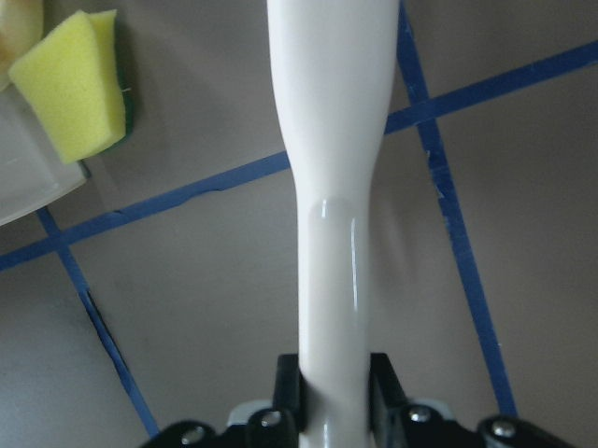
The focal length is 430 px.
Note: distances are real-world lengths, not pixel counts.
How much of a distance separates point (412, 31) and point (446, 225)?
0.101 meters

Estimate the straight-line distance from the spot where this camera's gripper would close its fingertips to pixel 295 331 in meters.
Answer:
0.109

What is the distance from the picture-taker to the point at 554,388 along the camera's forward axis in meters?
0.250

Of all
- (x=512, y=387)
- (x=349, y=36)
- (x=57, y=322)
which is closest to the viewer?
(x=349, y=36)

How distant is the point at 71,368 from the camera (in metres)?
0.305

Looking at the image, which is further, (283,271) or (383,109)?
(283,271)

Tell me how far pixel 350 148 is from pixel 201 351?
192 mm

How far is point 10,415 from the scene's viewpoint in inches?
12.96

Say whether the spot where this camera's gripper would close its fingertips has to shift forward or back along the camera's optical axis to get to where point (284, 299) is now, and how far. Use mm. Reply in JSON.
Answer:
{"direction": "forward", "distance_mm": 102}

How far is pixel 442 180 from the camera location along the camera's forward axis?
0.743 ft

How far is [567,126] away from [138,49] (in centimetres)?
22.2

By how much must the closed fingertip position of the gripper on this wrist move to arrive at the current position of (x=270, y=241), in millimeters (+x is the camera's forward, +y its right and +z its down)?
(91, -31, -48)

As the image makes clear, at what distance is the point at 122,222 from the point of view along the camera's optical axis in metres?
0.266

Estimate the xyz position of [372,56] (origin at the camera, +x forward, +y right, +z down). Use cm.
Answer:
(14.7, 2.3, -5.6)

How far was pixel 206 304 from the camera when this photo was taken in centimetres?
27.1

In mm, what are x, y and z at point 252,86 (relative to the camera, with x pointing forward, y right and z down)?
(225, -27, -70)

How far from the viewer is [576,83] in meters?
0.204

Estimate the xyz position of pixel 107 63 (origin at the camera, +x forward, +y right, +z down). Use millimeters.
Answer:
(217, -99, -79)

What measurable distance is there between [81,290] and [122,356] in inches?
2.08

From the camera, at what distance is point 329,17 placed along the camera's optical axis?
5.64 inches

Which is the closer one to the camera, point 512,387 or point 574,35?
point 574,35

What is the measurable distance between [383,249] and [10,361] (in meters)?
0.280

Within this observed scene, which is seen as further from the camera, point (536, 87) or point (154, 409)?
point (154, 409)

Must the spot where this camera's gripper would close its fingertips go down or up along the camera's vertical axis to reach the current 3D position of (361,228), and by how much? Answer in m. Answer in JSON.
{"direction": "up", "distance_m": 0.058}

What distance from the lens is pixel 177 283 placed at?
271 millimetres

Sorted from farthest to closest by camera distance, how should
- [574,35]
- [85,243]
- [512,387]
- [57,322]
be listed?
1. [57,322]
2. [85,243]
3. [512,387]
4. [574,35]
